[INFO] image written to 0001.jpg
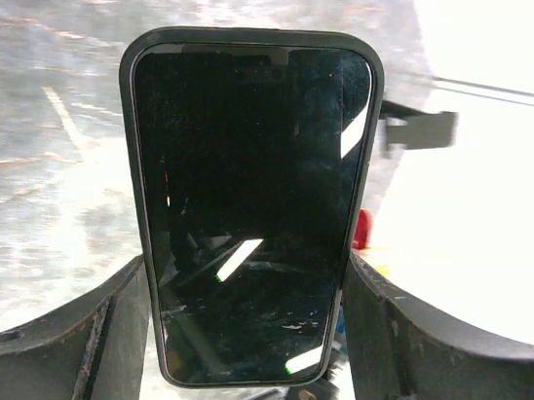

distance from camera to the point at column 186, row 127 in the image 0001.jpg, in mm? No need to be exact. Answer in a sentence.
I'd estimate 114 millimeters.
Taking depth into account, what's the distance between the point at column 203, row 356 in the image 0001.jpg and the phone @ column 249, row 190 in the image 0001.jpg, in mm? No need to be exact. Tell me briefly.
Around 80 millimeters, point to point.
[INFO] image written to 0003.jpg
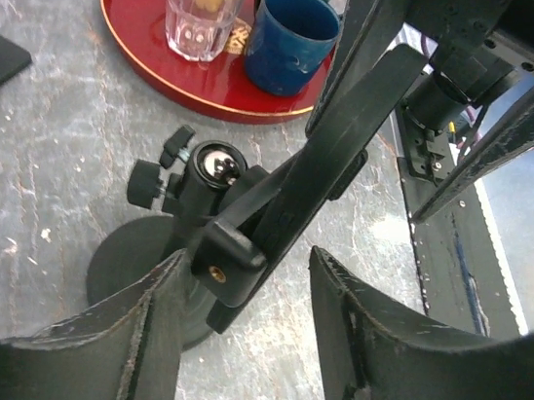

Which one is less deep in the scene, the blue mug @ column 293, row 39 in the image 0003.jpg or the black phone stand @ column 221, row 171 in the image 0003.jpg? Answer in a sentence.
The black phone stand is closest.
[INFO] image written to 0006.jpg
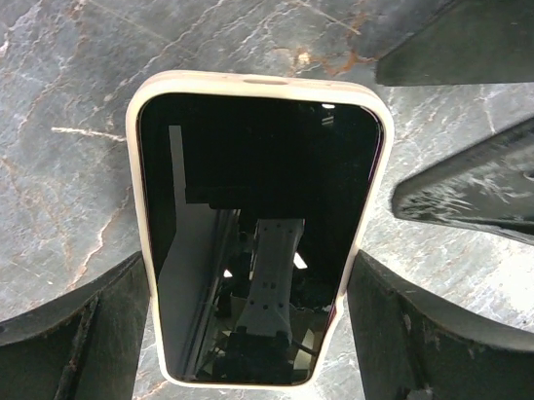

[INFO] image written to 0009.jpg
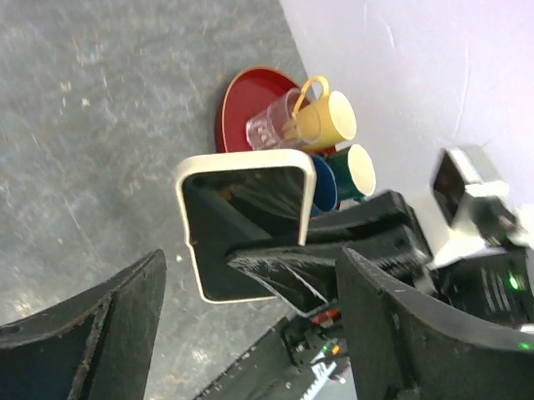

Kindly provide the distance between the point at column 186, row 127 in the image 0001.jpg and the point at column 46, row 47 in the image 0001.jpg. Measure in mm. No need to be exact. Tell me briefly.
Around 159 millimeters, point to point.
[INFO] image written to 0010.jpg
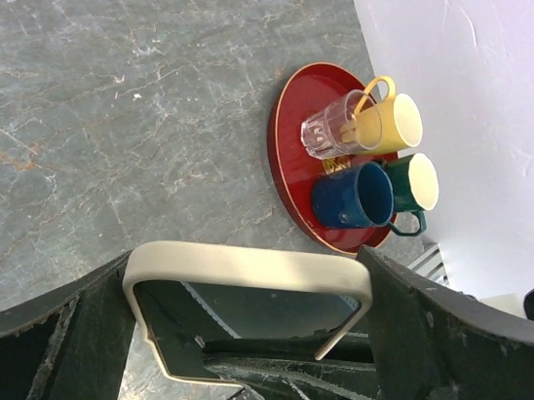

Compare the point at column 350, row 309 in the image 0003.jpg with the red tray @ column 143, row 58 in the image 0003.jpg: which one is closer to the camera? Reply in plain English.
The point at column 350, row 309 in the image 0003.jpg, by the look of it.
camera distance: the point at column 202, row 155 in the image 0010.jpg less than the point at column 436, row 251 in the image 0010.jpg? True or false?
True.
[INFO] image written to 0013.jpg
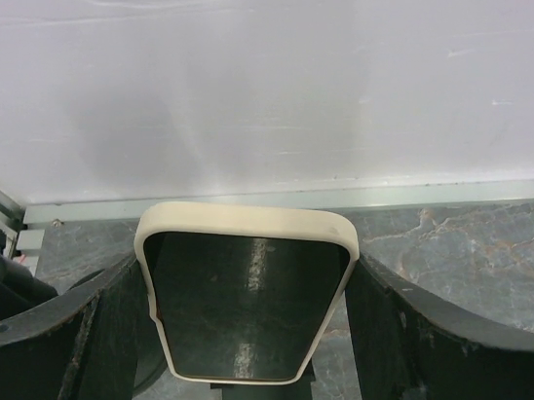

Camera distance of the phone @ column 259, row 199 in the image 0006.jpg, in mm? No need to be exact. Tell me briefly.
Close to 123 millimeters.
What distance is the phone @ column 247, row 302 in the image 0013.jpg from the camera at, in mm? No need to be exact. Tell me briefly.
148 millimeters.
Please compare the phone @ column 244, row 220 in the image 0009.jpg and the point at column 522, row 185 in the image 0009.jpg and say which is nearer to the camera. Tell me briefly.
Looks like the phone @ column 244, row 220 in the image 0009.jpg.
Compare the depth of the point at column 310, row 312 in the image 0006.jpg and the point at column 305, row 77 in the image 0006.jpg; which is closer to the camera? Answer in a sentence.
I'd say the point at column 310, row 312 in the image 0006.jpg.
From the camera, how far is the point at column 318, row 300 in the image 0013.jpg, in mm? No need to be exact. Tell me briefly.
Roughly 148 millimeters.
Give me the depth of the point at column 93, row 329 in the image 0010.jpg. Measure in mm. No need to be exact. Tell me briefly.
Maybe 101 millimeters.
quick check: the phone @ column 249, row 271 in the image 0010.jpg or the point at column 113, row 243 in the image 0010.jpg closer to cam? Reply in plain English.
The phone @ column 249, row 271 in the image 0010.jpg, by the look of it.
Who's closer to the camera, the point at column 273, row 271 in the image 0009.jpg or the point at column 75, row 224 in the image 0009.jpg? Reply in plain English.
The point at column 273, row 271 in the image 0009.jpg, it seems.
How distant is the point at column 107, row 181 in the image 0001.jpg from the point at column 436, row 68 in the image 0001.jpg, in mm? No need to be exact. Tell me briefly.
~770 millimeters
